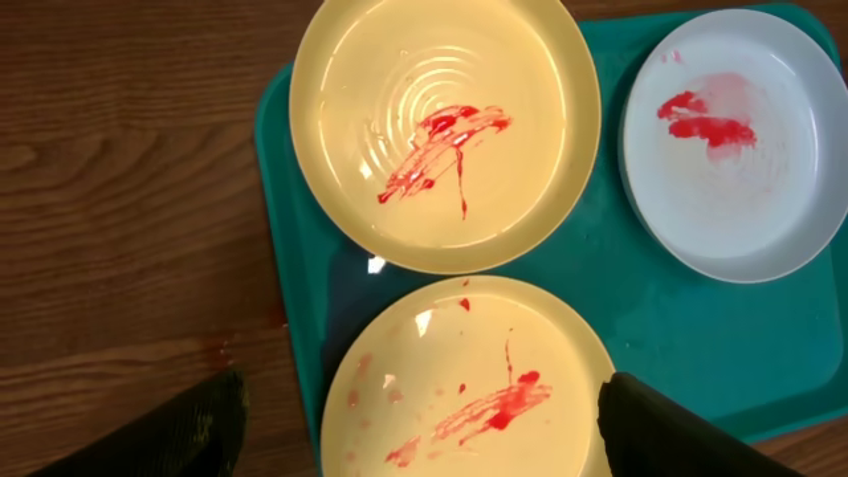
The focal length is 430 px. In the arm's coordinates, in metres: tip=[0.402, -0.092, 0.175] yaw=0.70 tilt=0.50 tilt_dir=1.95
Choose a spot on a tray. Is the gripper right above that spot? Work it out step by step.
Tray: pixel (689, 333)
Going straight down, the gripper lands at: (376, 298)
Offset right in the picture ≈ 0.225 m
Offset up in the picture ≈ -0.028 m
Picture right, in the arm's axes = (cos(yaw), sin(yaw)) = (cos(0.70), sin(0.70)) = (0.765, 0.644)
Picture up, in the arm's axes = (-sin(yaw), cos(yaw)) = (-0.644, 0.765)
Move = offset right × picture right + offset up × picture up = 0.225 × (0.765, 0.644) + (-0.028) × (-0.644, 0.765) = (0.190, 0.123) m
New position = tip + move = (0.402, -0.092) + (0.190, 0.123) = (0.592, 0.031) m
Length of the move = √(0.190² + 0.123²) = 0.226 m
Lined up (within 0.02 m)? 0.226 ≥ 0.02, so no
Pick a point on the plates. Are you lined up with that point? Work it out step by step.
Plates: pixel (372, 80)
Going straight down, the gripper lands at: (376, 298)
Offset right in the picture ≈ -0.004 m
Offset up in the picture ≈ 0.130 m
Picture right, in the arm's axes = (cos(yaw), sin(yaw)) = (cos(0.70), sin(0.70)) = (0.765, 0.644)
Picture up, in the arm's axes = (-sin(yaw), cos(yaw)) = (-0.644, 0.765)
Move = offset right × picture right + offset up × picture up = -0.004 × (0.765, 0.644) + 0.130 × (-0.644, 0.765) = (-0.087, 0.097) m
New position = tip + move = (0.402, -0.092) + (-0.087, 0.097) = (0.315, 0.005) m
Length of the move = √((-0.087)² + 0.097²) = 0.130 m
Lined up (within 0.02 m)? 0.130 ≥ 0.02, so no
